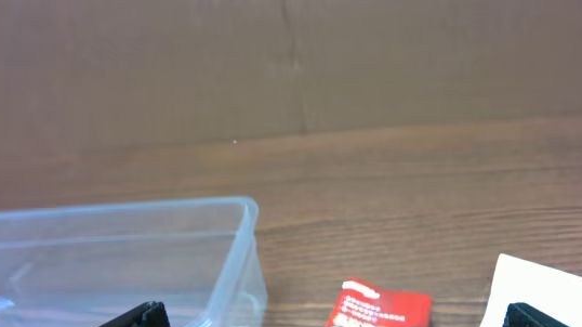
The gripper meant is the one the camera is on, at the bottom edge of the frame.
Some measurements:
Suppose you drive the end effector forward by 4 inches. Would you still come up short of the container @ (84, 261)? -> Yes
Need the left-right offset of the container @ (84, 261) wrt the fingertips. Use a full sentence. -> I need to move sideways to line up with the container @ (84, 261), and the move is 0.237 metres left.
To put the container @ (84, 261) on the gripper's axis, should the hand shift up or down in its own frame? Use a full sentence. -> For pointing at the container @ (84, 261), the required vertical shift in gripper coordinates is down.
